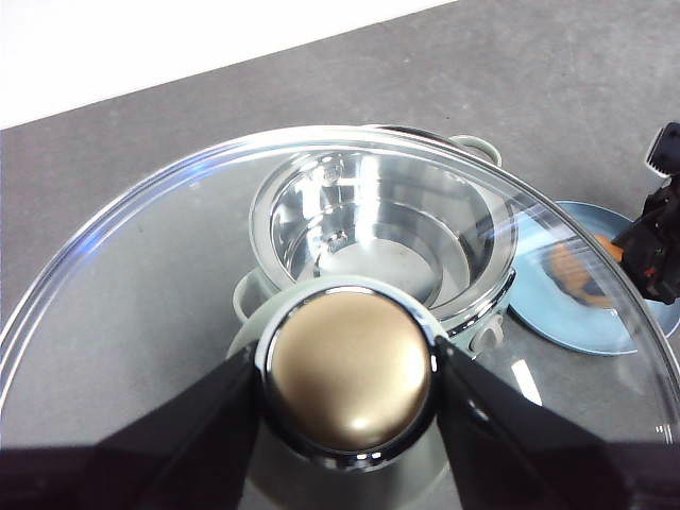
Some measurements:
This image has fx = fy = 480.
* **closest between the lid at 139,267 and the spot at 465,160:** spot at 465,160
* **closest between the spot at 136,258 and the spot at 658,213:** spot at 658,213
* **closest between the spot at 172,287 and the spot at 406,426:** spot at 406,426
